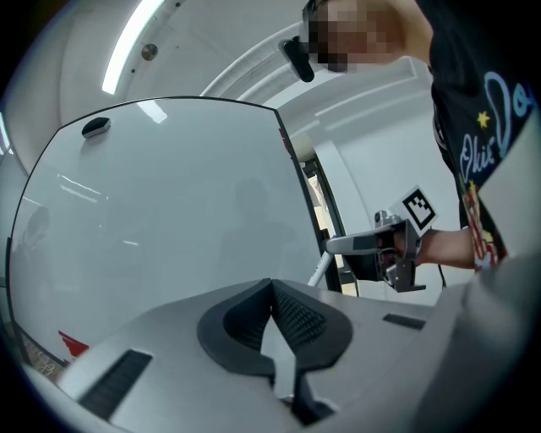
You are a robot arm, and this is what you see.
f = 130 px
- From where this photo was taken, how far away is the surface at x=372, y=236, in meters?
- roughly 0.153 meters
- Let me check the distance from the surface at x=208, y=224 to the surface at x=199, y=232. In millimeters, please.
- roughly 24 millimeters
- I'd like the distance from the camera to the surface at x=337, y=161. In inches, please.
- roughly 22.7 inches
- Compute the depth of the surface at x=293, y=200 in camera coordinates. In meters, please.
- roughly 0.334 meters
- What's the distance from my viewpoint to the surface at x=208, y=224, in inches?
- roughly 9.5 inches
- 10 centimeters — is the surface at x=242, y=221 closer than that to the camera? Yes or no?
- no
